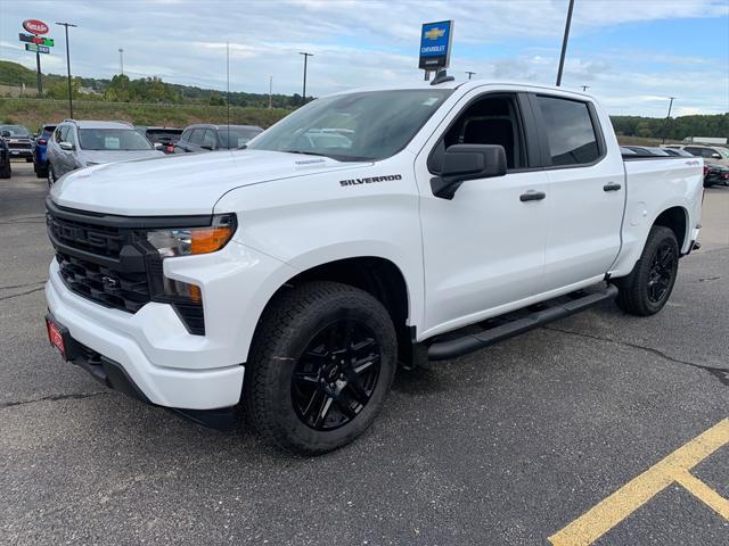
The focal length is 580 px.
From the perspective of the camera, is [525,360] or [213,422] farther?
[525,360]

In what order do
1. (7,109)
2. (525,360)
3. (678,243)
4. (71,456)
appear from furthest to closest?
1. (7,109)
2. (678,243)
3. (525,360)
4. (71,456)

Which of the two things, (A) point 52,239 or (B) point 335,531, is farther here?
(A) point 52,239

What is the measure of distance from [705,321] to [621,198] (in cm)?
189

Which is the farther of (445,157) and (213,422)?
(445,157)

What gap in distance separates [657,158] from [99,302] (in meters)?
4.74

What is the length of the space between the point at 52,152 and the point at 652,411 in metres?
12.7

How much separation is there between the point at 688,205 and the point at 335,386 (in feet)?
13.8

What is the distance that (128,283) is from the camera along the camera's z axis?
249 centimetres

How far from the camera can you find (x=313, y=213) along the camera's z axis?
2.62 metres

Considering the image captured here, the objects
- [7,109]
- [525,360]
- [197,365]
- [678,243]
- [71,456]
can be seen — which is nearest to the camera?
[197,365]

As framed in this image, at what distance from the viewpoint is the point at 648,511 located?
102 inches

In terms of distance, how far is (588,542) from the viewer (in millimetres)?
2395

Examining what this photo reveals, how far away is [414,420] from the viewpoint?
11.0ft

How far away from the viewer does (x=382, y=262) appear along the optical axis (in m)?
3.02

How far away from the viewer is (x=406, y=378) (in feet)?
12.9

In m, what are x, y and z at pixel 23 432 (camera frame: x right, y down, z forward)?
(-1.83, 0.86, 3.09)

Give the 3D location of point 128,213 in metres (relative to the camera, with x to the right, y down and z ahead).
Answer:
(-0.98, -0.25, 2.40)

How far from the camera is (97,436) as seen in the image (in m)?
3.07

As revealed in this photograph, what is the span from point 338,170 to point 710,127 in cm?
7627

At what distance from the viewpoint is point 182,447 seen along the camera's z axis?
9.86 ft

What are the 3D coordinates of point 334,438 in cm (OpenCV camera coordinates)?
(-15, 84, 293)

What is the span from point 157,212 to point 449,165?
4.74ft
